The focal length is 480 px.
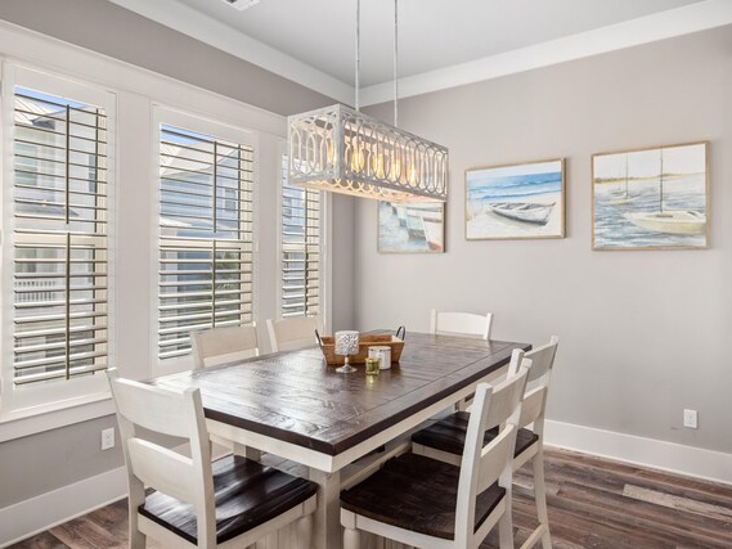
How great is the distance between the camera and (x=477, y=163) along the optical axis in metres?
3.68

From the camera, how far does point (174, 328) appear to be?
114 inches

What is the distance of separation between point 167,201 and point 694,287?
3187 millimetres

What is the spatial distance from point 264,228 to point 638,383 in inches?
106

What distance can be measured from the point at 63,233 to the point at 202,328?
97 cm

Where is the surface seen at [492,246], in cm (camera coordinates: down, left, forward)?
(-21, -95, 363)

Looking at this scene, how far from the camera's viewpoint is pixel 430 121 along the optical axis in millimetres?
3922

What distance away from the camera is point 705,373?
2.85 metres

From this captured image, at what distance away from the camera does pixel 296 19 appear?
306 cm

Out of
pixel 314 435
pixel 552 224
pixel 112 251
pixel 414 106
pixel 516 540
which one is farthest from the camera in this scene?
pixel 414 106

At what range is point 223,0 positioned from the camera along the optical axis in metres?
2.74

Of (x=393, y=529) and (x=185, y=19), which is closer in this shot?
(x=393, y=529)

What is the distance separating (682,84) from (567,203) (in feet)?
3.10

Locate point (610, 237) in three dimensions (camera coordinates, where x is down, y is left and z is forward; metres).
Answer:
(-0.24, -1.59, 3.12)

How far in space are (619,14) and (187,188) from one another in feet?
9.39

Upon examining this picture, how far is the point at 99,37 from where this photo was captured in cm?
253

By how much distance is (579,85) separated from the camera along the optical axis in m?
3.25

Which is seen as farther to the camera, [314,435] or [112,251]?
[112,251]

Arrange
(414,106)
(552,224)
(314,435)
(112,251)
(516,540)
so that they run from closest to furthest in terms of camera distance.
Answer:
(314,435) < (516,540) < (112,251) < (552,224) < (414,106)

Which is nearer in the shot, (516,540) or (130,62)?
(516,540)

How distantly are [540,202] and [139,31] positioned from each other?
2719 millimetres

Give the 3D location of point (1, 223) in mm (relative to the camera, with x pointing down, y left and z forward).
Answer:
(-230, 1627, 2183)

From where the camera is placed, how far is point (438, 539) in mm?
1368
